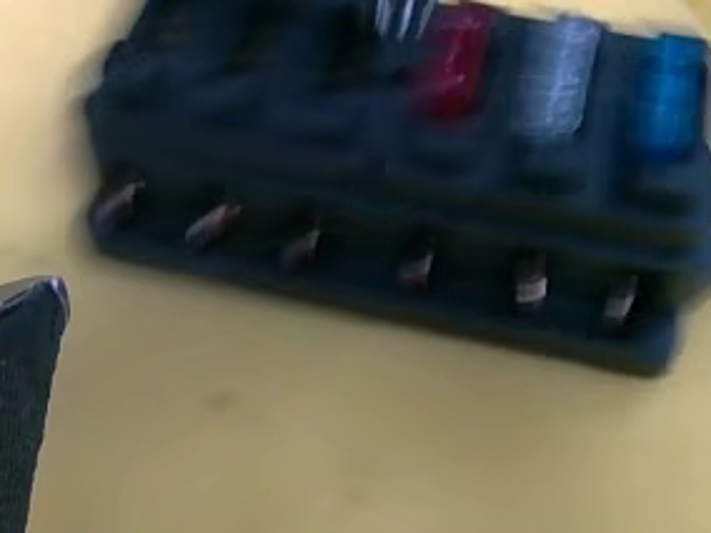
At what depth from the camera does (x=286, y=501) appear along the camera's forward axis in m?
0.141

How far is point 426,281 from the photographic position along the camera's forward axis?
15.3 cm

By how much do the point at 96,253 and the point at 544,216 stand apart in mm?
75

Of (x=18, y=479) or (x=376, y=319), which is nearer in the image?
(x=18, y=479)

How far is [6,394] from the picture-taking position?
0.279ft

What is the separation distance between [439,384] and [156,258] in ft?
0.161

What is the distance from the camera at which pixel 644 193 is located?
0.451ft

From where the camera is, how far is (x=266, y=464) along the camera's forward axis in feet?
0.474

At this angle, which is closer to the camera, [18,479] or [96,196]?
[18,479]

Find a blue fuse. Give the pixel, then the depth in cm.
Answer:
[662, 93], 14.5 cm

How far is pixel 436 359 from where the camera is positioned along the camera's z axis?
0.513 feet

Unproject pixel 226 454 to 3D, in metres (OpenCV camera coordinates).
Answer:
(-0.019, 0.027, 0.145)

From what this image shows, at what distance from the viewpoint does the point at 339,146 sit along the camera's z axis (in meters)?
0.144

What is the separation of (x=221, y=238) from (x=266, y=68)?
2.8 centimetres

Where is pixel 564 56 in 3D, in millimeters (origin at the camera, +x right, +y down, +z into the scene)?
(31, -32, 151)

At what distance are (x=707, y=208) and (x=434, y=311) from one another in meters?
0.042

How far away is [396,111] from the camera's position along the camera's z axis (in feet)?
0.483

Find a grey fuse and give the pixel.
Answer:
(564, 81)

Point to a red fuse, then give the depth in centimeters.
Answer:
(456, 61), 14.9 centimeters
